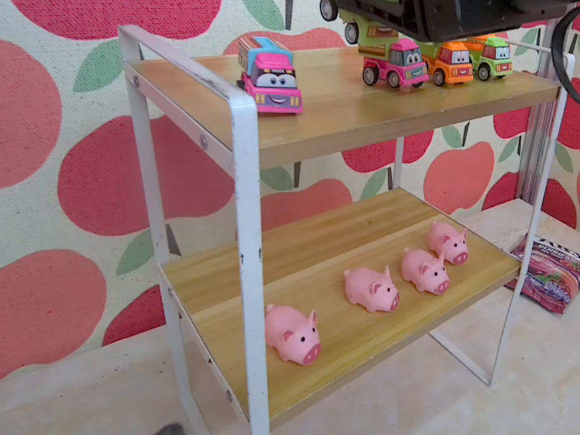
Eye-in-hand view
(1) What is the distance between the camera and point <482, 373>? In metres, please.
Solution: ~0.509 m
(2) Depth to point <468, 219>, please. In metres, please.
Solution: ~0.806 m
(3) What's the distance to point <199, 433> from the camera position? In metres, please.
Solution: ~0.499 m
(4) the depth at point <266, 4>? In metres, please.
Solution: ~0.550 m
